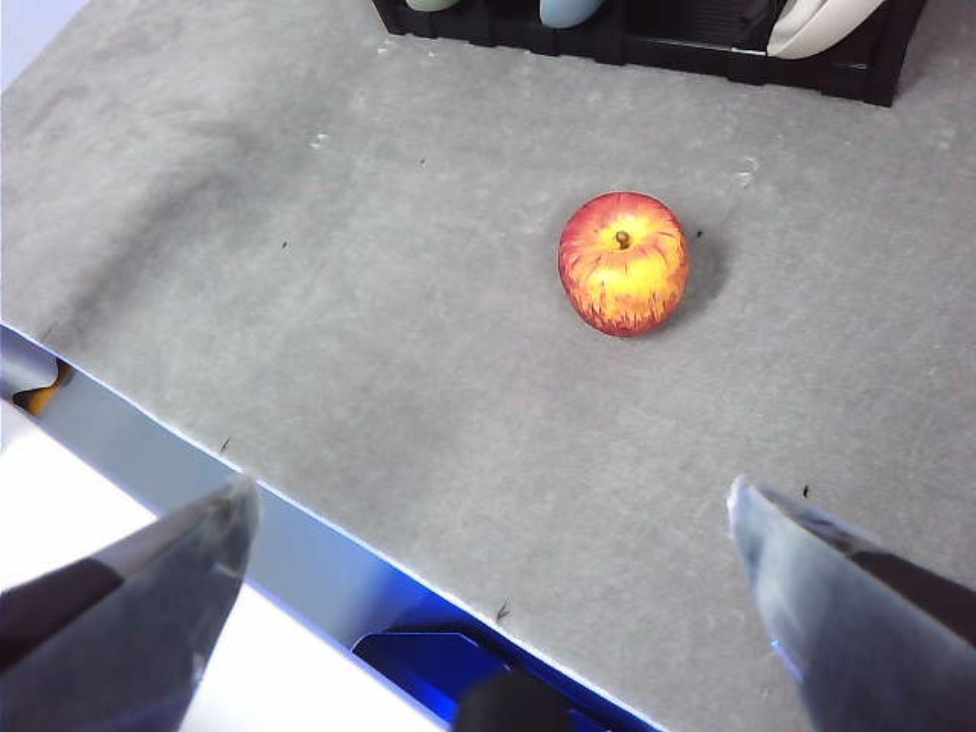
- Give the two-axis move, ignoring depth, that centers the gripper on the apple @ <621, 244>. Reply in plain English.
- 64 millimeters to the right and 0 millimeters up in the tool frame.
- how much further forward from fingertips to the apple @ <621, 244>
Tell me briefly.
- Approximately 244 millimeters.
